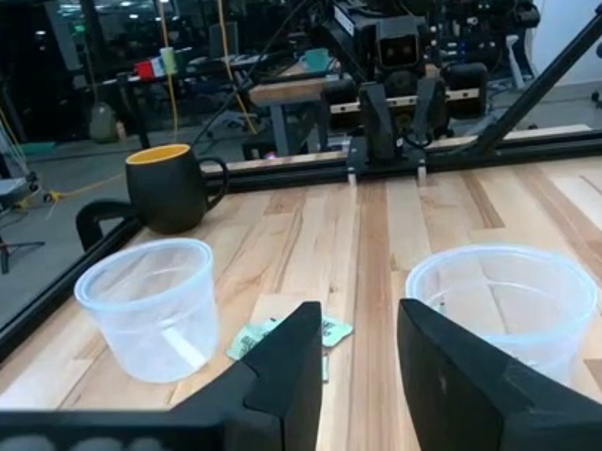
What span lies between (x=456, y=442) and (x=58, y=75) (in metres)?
5.676

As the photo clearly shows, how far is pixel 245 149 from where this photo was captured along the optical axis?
127.66 inches

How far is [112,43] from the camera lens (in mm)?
4705

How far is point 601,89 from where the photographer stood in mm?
4040

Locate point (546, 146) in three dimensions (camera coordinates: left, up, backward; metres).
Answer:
(-0.375, 0.120, -0.714)

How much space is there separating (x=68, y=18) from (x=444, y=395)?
18.292 ft

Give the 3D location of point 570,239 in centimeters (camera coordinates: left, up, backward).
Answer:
(-28.0, -1.5, -48.2)

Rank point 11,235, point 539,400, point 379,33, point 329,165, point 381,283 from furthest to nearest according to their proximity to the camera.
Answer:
1. point 11,235
2. point 329,165
3. point 379,33
4. point 381,283
5. point 539,400

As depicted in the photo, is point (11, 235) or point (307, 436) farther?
point (11, 235)

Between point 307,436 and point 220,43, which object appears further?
point 220,43

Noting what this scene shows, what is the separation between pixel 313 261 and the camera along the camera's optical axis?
1.742 feet

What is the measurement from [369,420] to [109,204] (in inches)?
20.90

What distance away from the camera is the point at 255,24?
14.706 ft

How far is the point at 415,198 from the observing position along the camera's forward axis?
2.147 feet

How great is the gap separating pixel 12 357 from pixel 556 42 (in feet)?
14.912

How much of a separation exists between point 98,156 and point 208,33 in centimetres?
182.2

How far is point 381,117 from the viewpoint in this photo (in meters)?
0.536

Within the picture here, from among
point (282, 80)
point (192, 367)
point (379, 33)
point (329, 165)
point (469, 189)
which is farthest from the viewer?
point (282, 80)

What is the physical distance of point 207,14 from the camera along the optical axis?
4.512 meters

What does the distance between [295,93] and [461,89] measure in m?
1.414

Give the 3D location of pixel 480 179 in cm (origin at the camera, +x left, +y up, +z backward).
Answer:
(-25.9, 6.7, -68.0)

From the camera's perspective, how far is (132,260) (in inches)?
15.90

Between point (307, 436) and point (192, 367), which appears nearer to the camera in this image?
point (307, 436)
